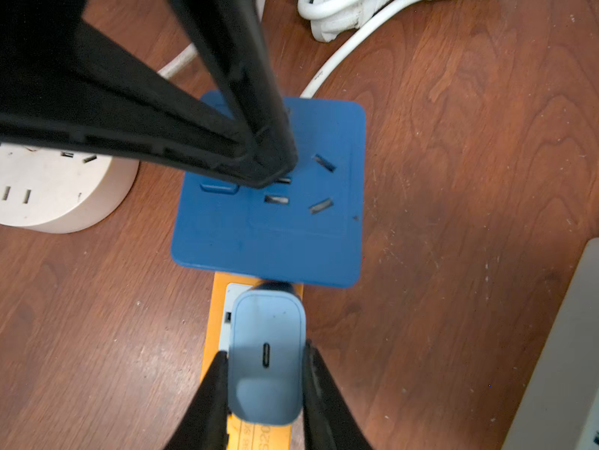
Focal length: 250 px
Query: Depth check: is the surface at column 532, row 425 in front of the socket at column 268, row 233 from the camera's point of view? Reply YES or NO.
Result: NO
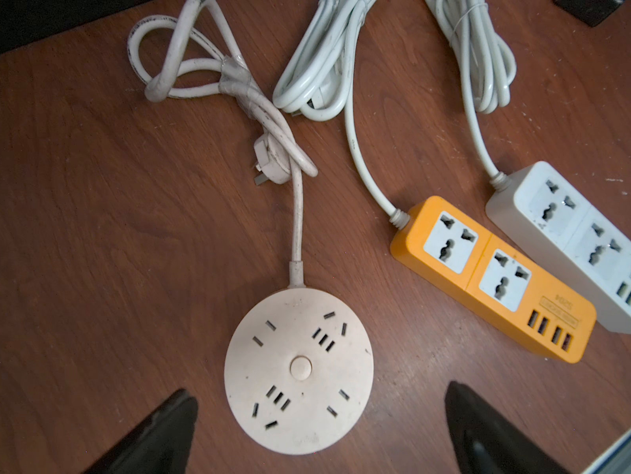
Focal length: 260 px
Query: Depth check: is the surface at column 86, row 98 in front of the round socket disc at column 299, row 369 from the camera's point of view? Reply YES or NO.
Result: NO
